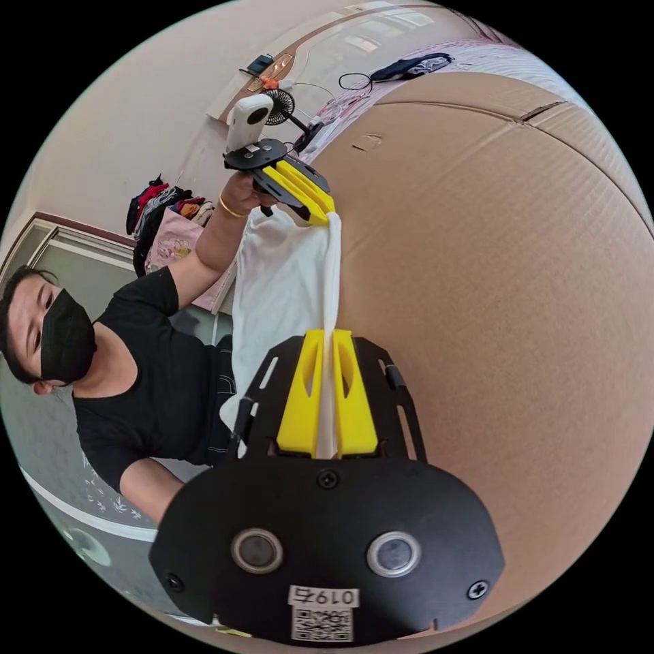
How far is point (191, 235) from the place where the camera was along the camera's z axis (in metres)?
1.05

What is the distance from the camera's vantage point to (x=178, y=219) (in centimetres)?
97.2
